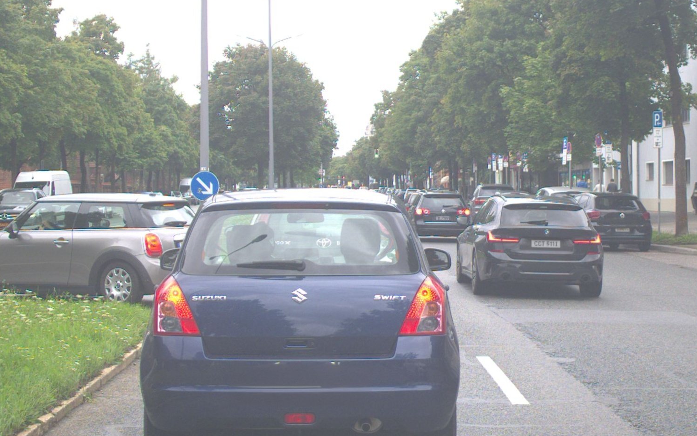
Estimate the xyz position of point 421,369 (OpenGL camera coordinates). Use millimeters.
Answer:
(365, -754, -8022)

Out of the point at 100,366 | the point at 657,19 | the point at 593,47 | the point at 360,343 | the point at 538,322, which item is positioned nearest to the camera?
the point at 360,343

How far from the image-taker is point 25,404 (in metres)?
9.55

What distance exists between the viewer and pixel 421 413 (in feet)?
26.3

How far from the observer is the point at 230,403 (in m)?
8.02

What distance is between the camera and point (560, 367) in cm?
1356

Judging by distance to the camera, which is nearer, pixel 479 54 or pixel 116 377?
pixel 116 377

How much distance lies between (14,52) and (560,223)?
4492cm

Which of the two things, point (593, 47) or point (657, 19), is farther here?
point (593, 47)

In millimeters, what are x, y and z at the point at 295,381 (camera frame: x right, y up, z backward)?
(-265, -808, -8009)

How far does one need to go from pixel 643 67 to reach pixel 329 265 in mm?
40659

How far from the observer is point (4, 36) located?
64755 millimetres

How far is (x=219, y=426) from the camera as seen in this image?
26.3 ft

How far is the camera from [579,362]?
14.1 meters

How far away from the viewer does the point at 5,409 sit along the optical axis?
904cm

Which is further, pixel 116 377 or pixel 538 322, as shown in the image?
pixel 538 322

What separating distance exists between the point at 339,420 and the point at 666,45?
33.9 meters

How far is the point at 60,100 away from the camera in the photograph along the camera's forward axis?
7789 centimetres

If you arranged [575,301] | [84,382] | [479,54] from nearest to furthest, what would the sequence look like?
1. [84,382]
2. [575,301]
3. [479,54]

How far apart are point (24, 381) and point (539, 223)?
40.8 ft

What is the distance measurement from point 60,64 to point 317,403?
229ft

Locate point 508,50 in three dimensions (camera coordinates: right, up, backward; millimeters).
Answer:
(6434, 6699, -64393)

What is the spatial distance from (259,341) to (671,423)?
3586 millimetres
